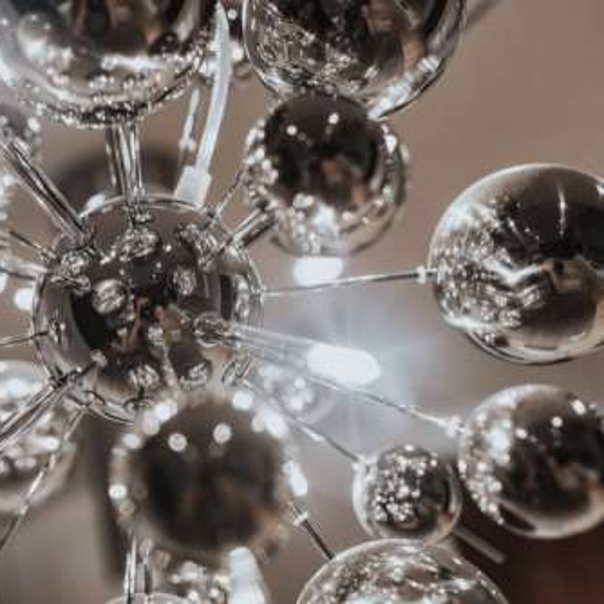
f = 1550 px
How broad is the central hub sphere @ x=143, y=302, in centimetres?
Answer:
11.2 cm or so.
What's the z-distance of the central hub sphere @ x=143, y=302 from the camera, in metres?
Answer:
The central hub sphere @ x=143, y=302 sits about 0.783 m away.
